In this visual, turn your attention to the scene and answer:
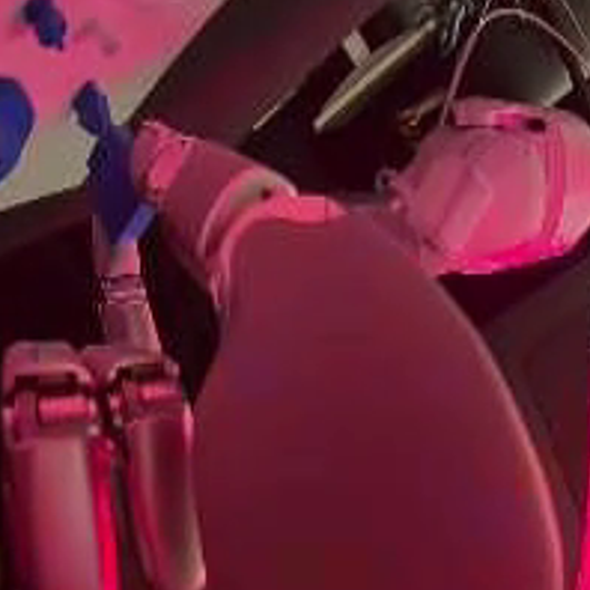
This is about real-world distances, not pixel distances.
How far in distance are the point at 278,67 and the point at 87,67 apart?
12.74 inches

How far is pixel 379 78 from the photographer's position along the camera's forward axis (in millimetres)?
1489

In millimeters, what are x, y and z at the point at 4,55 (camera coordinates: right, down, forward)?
(-121, -86, 131)

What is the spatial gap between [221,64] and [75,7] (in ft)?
0.676

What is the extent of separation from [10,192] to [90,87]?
8.9cm

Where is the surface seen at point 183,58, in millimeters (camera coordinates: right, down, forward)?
(-79, -144, 273)

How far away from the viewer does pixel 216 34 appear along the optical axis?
0.917ft

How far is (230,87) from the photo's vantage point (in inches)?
16.35

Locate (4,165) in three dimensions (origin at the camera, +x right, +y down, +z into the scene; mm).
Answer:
(-142, -54, 161)

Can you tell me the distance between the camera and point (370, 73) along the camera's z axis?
147.4 centimetres

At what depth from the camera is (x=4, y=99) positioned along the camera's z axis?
0.454 ft

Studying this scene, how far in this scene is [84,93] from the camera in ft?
0.669

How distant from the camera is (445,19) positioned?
1.264m

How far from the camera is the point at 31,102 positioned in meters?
0.160

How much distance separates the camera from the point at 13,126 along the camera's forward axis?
0.497ft
